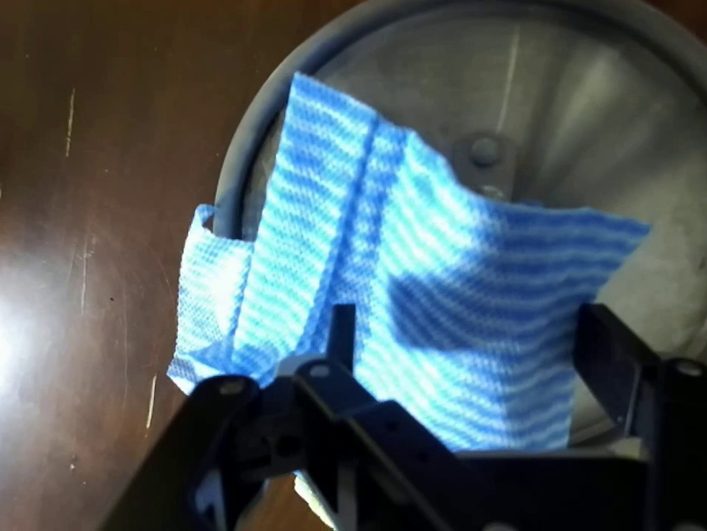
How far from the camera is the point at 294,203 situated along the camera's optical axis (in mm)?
176

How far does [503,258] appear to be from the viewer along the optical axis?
14.4 centimetres

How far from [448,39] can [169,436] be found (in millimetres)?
196

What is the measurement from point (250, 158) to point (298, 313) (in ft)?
0.327

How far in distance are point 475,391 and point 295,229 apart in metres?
0.076

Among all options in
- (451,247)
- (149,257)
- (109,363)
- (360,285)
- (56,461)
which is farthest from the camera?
(56,461)

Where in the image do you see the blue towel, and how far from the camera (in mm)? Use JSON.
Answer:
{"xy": [440, 259], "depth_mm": 153}

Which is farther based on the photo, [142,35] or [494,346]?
[142,35]

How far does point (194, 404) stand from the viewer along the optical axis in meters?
0.109

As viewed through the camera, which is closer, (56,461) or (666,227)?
(666,227)

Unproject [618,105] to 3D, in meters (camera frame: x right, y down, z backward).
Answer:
(0.109, -0.066, -0.220)

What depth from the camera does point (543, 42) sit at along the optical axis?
22.2cm

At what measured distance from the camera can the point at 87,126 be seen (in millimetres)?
278

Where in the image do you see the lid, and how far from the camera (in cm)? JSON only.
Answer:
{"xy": [675, 169], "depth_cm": 22.2}

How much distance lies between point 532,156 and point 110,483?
1.110 ft

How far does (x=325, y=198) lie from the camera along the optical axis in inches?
6.83

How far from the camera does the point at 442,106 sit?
0.783 feet

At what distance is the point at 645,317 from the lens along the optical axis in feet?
0.785

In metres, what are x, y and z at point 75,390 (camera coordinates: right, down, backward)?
(-0.175, 0.079, -0.346)
